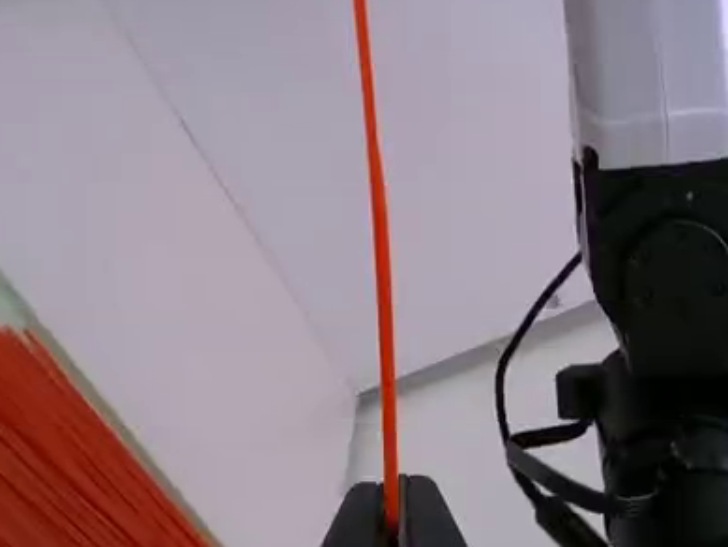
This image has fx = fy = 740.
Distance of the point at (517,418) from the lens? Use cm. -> I'd estimate 87.1 cm.
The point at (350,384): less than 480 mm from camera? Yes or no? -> no
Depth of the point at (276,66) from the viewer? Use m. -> It's roughly 0.818 m from the lens.
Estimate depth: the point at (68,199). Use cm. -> The point at (68,199) sits about 61.1 cm away.
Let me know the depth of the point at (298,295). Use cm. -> Somewhere near 95.9 cm.
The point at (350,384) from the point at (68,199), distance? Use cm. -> approx 51.5 cm
